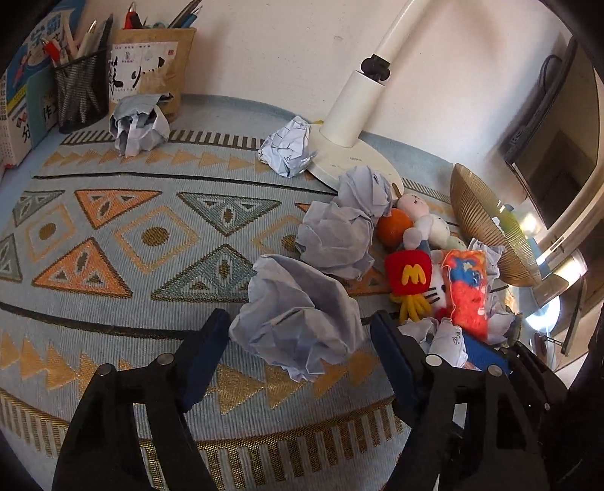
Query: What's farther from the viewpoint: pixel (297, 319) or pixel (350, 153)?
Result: pixel (350, 153)
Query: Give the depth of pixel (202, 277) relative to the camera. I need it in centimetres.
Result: 13.1 centimeters
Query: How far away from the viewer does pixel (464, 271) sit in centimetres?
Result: 14.9 centimeters
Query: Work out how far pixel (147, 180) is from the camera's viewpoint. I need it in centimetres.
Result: 15.5 centimeters
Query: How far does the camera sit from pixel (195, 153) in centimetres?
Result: 19.5 centimeters
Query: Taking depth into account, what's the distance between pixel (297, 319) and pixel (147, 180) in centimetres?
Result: 16.6 centimeters
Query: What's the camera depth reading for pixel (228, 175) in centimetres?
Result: 19.1 centimeters
